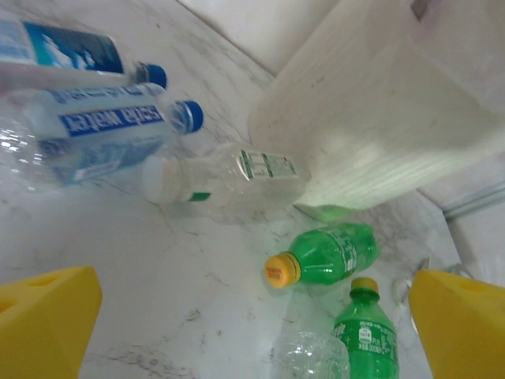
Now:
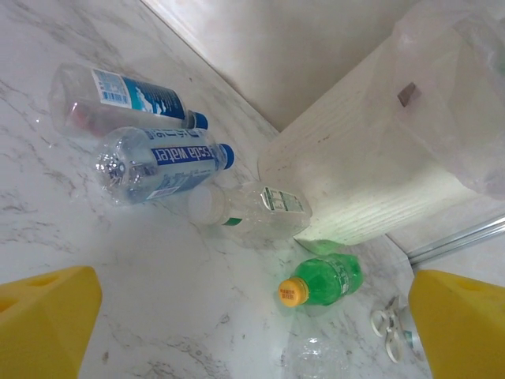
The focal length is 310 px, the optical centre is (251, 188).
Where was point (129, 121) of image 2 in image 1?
[36, 83]
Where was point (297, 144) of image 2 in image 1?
[288, 91]
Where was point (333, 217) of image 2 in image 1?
[336, 179]
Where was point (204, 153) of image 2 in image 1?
[150, 115]
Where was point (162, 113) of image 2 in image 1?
[89, 67]
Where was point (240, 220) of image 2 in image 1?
[208, 194]
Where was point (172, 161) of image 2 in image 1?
[95, 130]
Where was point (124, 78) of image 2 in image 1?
[27, 24]
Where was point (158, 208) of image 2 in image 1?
[103, 189]
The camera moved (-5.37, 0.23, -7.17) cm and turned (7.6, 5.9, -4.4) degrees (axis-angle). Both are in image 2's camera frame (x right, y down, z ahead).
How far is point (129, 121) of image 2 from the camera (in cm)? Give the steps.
In image 1: (36, 83)
Lens distortion: small
Without the rotation = (36, 83) rotated by (-7.6, -5.9, 4.4) degrees = (3, 103)
Shift in x = 3 - 129 = -126 px
Pixels from centre = 3 - 251 = -248 px
Depth = (focal length * move right - pixels from centre * move ahead) / shift = (310 * (-5.37) - (-248) * (-7.17)) / (-126) = (-1664.7 - 1778.16) / (-126) = -3442.86 / (-126) = 27.3 cm
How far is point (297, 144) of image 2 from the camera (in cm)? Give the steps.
In image 1: (288, 91)
Lens distortion: small
Without the rotation = (288, 91) rotated by (-7.6, -5.9, 4.4) degrees = (261, 137)
Shift in x = 261 - 297 = -36 px
Pixels from centre = 261 - 251 = 10 px
Depth = (focal length * move right - pixels from centre * move ahead) / shift = (310 * (-5.37) - 10 * (-7.17)) / (-36) = (-1664.7 - (-71.7)) / (-36) = -1593 / (-36) = 44.2 cm
